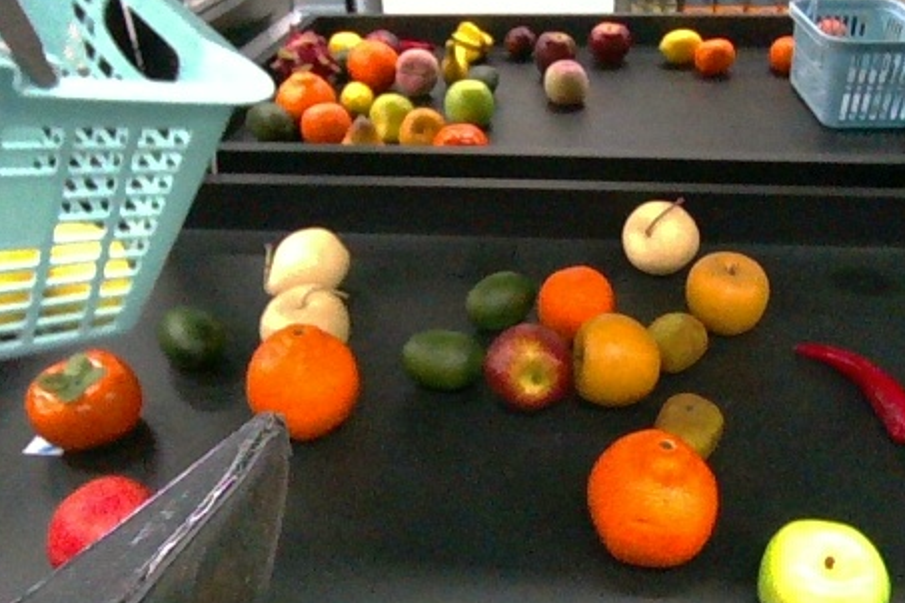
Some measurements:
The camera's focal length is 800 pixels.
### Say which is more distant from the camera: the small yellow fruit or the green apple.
The small yellow fruit.

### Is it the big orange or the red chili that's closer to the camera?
The big orange.

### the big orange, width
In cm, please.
9.4 cm.

